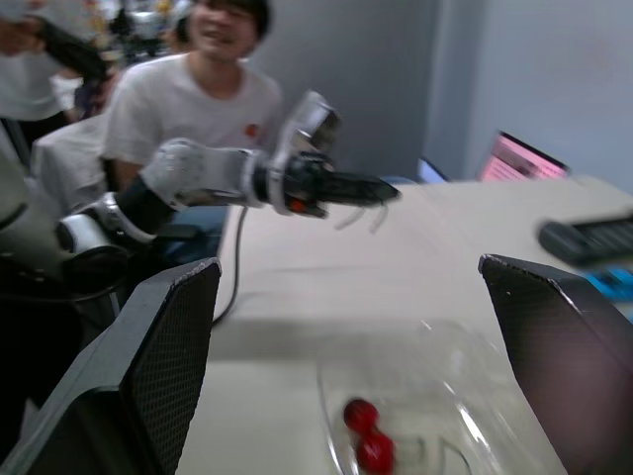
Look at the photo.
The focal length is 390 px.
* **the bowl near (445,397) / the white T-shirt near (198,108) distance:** 80.0 cm
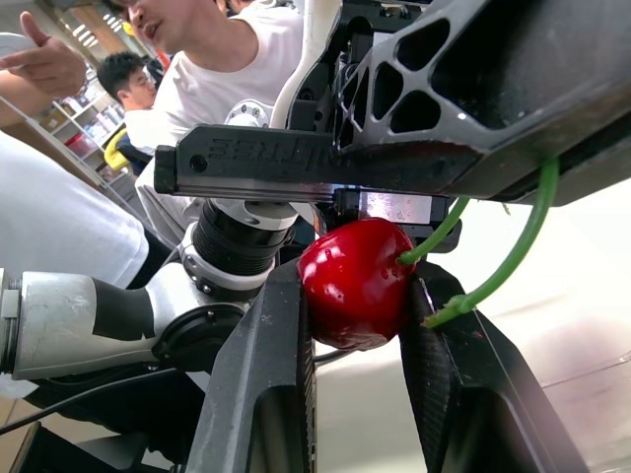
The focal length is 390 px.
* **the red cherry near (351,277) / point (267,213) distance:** 17.4 cm
